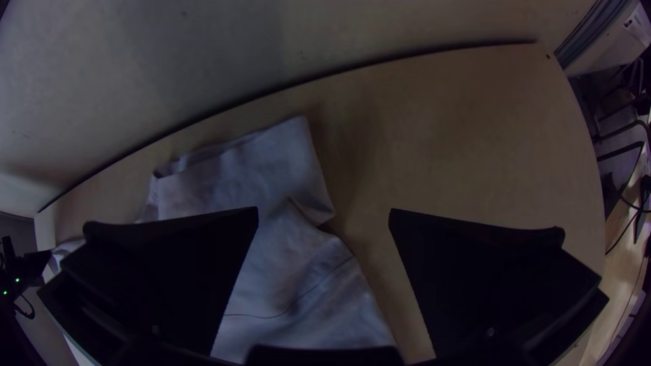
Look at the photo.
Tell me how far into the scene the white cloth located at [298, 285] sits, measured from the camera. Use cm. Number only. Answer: 14.3
